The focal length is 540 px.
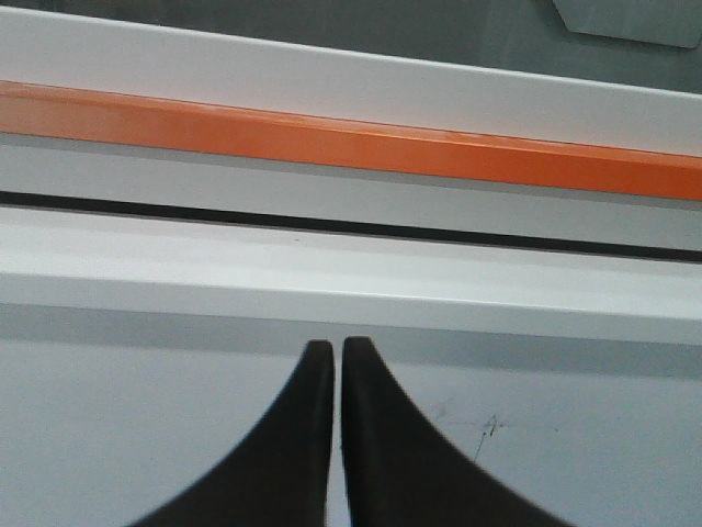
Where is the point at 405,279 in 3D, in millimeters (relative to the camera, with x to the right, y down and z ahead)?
(39, 22, 310)

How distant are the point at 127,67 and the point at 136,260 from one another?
0.104m

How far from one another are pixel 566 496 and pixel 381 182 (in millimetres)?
269

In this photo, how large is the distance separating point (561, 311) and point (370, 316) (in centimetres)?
11.2

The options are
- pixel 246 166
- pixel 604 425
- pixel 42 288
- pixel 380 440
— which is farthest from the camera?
pixel 604 425

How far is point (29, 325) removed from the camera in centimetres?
29.2

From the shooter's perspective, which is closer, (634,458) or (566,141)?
(566,141)

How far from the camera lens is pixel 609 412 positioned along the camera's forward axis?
0.363 m

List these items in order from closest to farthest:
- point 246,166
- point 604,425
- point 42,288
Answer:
point 42,288 → point 246,166 → point 604,425

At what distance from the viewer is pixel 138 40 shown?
286 millimetres

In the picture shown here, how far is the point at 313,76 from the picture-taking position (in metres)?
0.302

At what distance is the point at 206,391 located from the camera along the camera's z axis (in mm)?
325

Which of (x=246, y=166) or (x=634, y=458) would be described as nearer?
(x=246, y=166)

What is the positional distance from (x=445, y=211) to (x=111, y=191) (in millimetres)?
205

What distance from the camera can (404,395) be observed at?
0.301ft

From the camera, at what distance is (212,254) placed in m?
0.303

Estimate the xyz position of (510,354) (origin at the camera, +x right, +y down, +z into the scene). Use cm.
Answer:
(10.8, 7.0, 33.5)

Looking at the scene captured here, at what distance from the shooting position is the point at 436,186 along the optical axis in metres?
0.332

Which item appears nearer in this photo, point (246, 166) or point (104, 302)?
point (104, 302)

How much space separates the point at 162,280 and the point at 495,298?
0.604 ft

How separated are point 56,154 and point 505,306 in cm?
26.9

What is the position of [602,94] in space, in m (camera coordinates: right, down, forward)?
(0.156, -0.085, 0.317)

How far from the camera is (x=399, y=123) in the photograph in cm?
31.8
